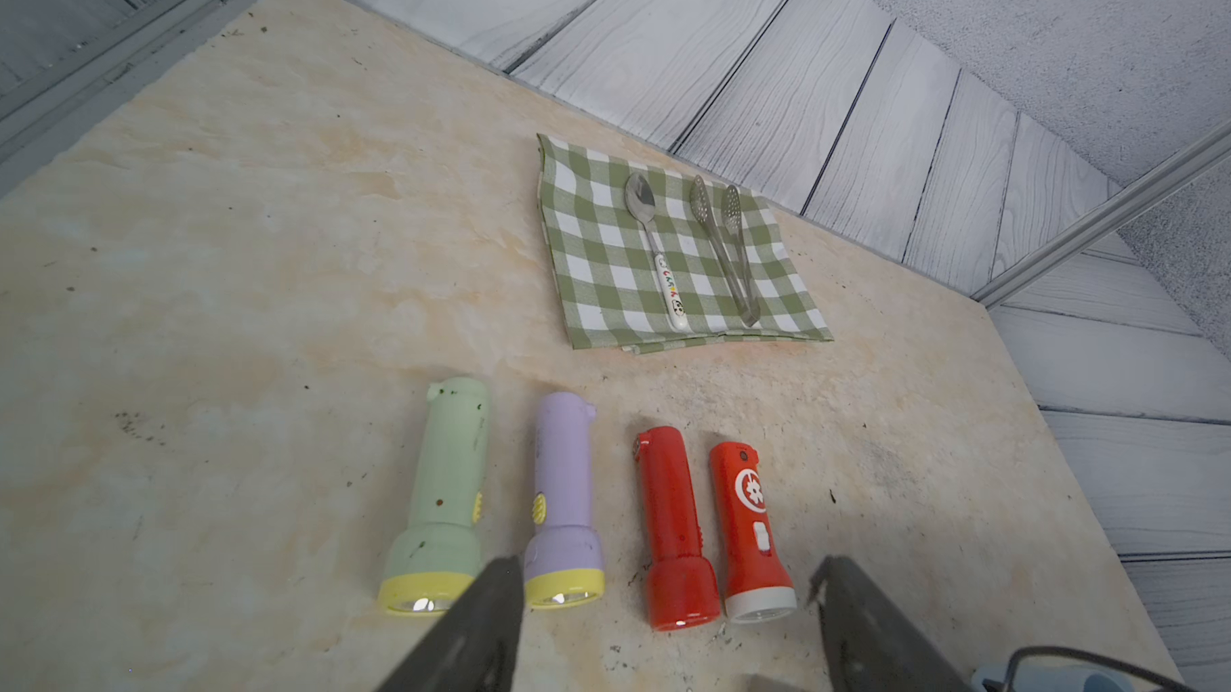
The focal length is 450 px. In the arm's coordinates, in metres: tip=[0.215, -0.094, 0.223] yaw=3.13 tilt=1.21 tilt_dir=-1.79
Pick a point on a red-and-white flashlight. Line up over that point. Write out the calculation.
Red-and-white flashlight: at (750, 523)
Where the gripper would land: (469, 656)
Offset right in the picture ≈ 0.165 m
Offset up in the picture ≈ 0.074 m
Picture right, in the arm's axes = (cos(yaw), sin(yaw)) = (cos(3.13), sin(3.13)) = (-1.000, 0.012)
Picture up, in the arm's axes = (-sin(yaw), cos(yaw)) = (-0.012, -1.000)
Move = offset right · picture right + offset up · picture up = 0.165 · (-1.000, 0.012) + 0.074 · (-0.012, -1.000) = (-0.166, -0.072) m
Target = tip + move = (0.215, -0.094) + (-0.166, -0.072) = (0.049, -0.166) m
Length of the move = √((-0.166)² + (-0.072)²) = 0.181 m
Lined up before moving (within 0.02 m)? 0.181 ≥ 0.02, so no
